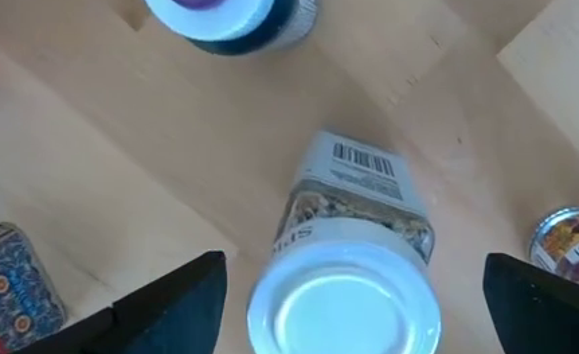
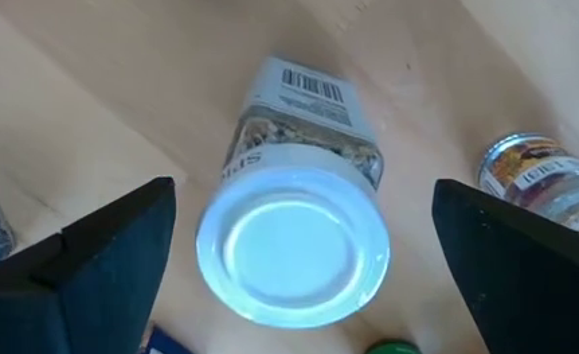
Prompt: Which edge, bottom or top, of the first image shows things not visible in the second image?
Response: Top.

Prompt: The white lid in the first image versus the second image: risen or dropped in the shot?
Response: Dropped.

